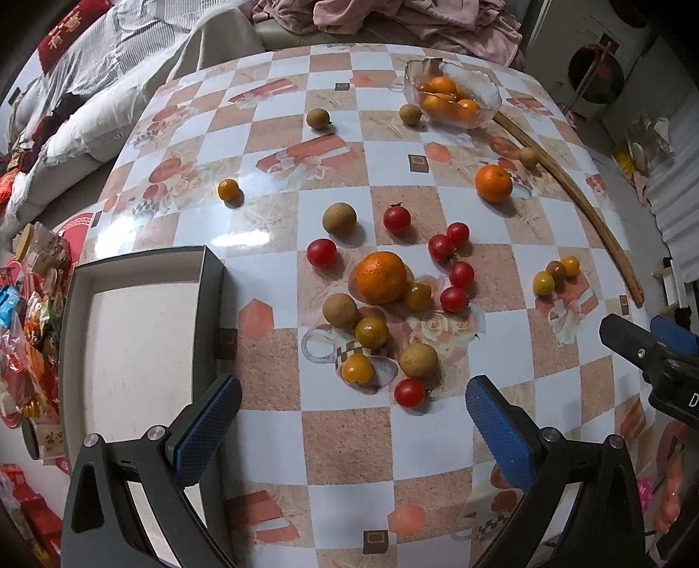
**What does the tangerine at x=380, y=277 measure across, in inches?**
Approx. 1.4 inches

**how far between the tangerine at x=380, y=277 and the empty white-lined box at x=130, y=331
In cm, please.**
Approx. 23.7 centimetres

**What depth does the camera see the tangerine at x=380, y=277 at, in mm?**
Approx. 180 millimetres

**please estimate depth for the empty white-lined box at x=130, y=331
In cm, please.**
Approx. 19.4 centimetres

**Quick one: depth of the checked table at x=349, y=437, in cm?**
Approx. 18.0 centimetres

